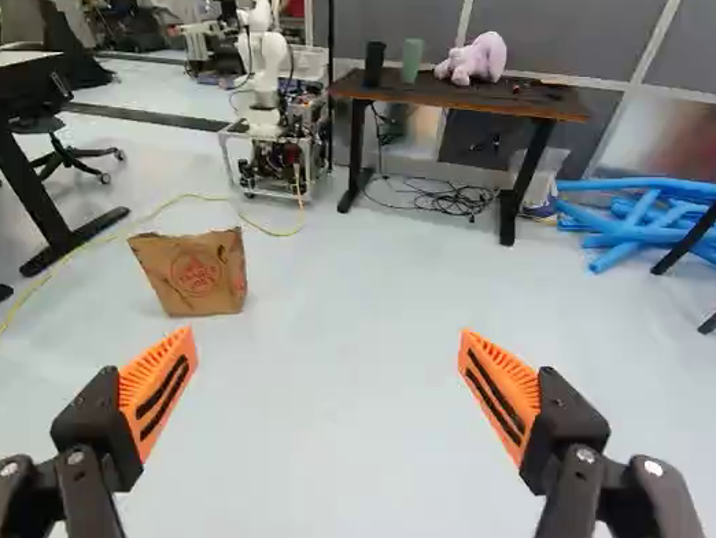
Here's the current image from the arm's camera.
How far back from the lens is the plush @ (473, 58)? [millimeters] Somewhere near 1488 mm.
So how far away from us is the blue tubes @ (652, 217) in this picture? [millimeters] It's 1553 mm away.
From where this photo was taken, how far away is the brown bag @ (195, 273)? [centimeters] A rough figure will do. About 122 cm from the camera.
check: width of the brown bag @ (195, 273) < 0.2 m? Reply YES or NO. NO
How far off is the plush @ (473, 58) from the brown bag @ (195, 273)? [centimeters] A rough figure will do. They're about 154 cm apart.
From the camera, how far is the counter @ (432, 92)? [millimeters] Around 1432 mm.
